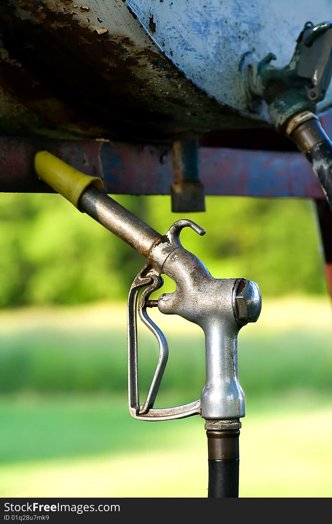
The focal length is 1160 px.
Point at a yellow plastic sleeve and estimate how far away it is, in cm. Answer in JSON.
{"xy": [64, 177], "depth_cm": 125.4}
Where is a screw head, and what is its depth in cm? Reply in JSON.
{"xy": [246, 301], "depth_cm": 113.7}
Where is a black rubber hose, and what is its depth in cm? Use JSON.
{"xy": [223, 463], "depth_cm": 113.6}
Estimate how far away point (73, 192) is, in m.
1.246
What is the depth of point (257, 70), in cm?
134.4
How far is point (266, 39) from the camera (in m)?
1.404
